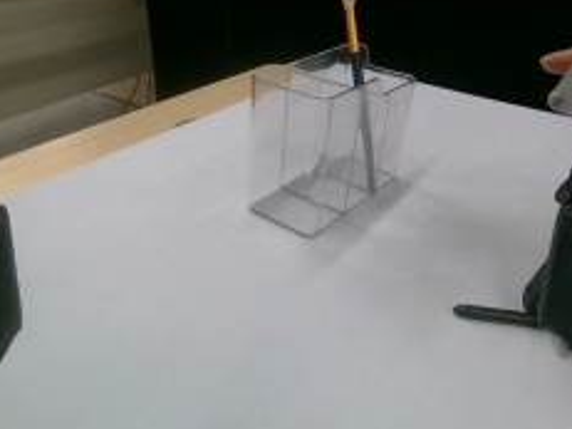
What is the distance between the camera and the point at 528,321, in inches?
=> That's 12.4 in.
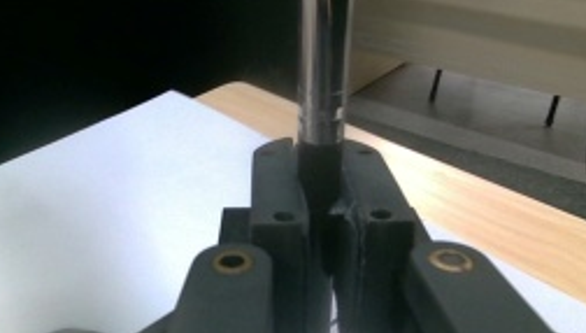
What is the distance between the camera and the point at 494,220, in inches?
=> That's 16.7 in.
